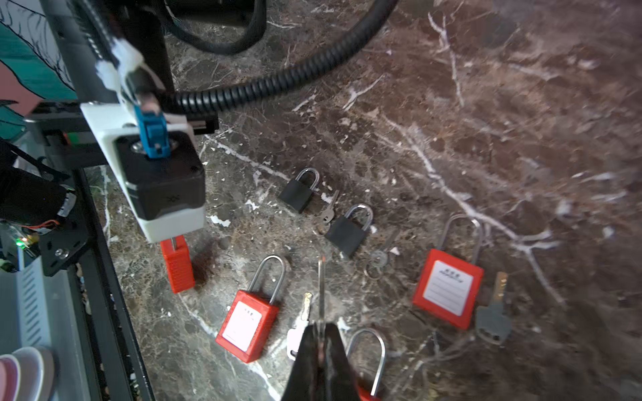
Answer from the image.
**Question:** Tell me the distance from the viewpoint to point [278, 240]. No need to be exact.
**Answer:** Roughly 25 centimeters

**Question:** Tell me the distance from the viewpoint to point [580, 51]. No need to be exact.
**Answer:** Roughly 25 centimeters

**Question:** Tell me the distance from the viewpoint to point [413, 266]. No need to be exact.
**Answer:** Roughly 21 centimeters

**Question:** Tell me the distance from the viewpoint to point [383, 355]. No need to be exact.
**Answer:** Roughly 18 centimeters

**Question:** Tell me the distance from the viewpoint to point [579, 372]. No need to be exact.
**Answer:** Roughly 16 centimeters

**Question:** Tell me the distance from the viewpoint to point [324, 19]. No need to be exact.
**Answer:** Roughly 38 centimeters

**Question:** Between point [455, 96] and point [324, 19], how far is it? No need to be exact.
**Answer:** Roughly 26 centimeters

**Question:** Tell me the distance from the viewpoint to point [455, 96]. No need to be exact.
**Answer:** Roughly 26 centimeters

